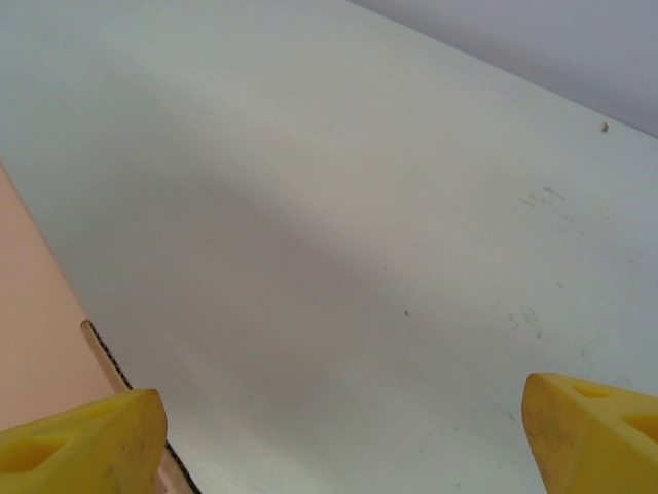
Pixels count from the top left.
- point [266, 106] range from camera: 15.7in
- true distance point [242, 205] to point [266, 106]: 4.6in
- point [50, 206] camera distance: 12.9in
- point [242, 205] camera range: 13.6in
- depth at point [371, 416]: 10.8in
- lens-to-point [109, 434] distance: 2.9in
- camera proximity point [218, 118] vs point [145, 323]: point [145, 323]
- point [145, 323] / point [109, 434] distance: 9.3in
